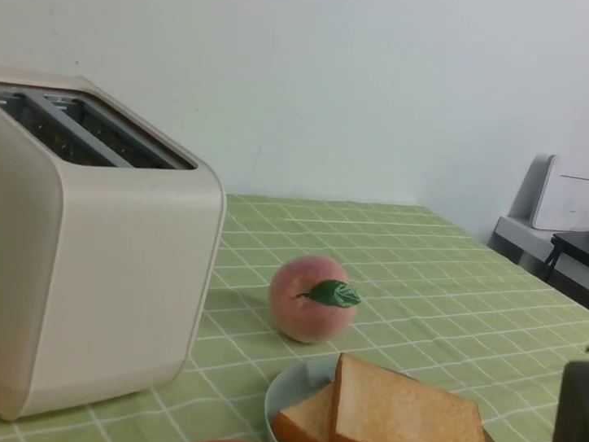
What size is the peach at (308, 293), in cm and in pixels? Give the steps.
Physical size ≈ 7.4 cm
Endpoints: (291, 261), (331, 336)
Size in the image = √((331 - 291)² + (336 - 261)²) = 85 px
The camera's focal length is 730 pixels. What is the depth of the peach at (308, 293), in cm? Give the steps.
Depth = focal length × physical size / size in the image = 730 × 7.4 / 85 = 63.6 cm
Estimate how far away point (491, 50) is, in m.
1.161
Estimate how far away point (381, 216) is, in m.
1.092
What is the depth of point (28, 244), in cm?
39.0
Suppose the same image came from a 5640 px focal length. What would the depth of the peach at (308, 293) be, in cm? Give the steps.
Depth = focal length × physical size / size in the image = 5640 × 7.4 / 85 = 491.0 cm
